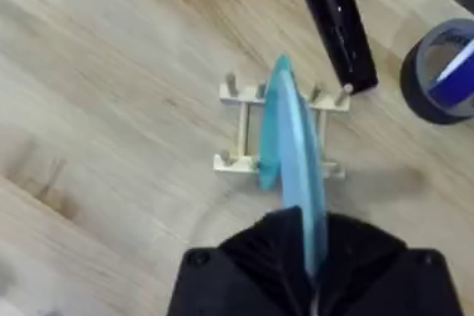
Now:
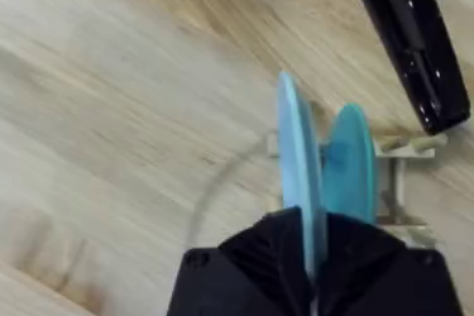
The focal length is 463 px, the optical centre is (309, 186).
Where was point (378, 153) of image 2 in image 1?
[308, 105]
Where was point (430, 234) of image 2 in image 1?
[340, 171]
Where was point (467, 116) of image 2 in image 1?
[375, 83]
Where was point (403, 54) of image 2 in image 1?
[330, 34]
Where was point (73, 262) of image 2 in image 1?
[53, 175]
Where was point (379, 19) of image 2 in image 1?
[313, 3]
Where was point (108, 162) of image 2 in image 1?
[88, 97]
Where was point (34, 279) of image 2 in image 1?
[19, 188]
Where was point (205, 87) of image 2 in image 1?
[172, 44]
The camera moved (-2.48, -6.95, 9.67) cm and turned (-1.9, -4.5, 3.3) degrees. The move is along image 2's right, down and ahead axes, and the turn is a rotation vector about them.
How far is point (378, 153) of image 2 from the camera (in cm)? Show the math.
Match in image 1: (308, 105)
Lens distortion: small
Corrected for the turn = (308, 105) rotated by (1.9, 4.5, -3.3) degrees = (339, 88)
Disparity in y = 88 - 153 = -65 px
Pixels from centre = 88 - 186 = -98 px
Depth = (focal length * move down - pixels from centre * move ahead) / disparity = (463 * (-6.95) - (-98) * 9.67) / (-65) = (-3217.85 - (-947.66)) / (-65) = -2270.19 / (-65) = 34.9 cm
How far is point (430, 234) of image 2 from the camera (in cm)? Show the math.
Match in image 1: (340, 171)
Lens distortion: small
Corrected for the turn = (340, 171) rotated by (1.9, 4.5, -3.3) degrees = (375, 153)
Disparity in y = 153 - 234 = -81 px
Pixels from centre = 153 - 186 = -33 px
Depth = (focal length * move down - pixels from centre * move ahead) / disparity = (463 * (-6.95) - (-33) * 9.67) / (-81) = (-3217.85 - (-319.11)) / (-81) = -2898.74 / (-81) = 35.8 cm
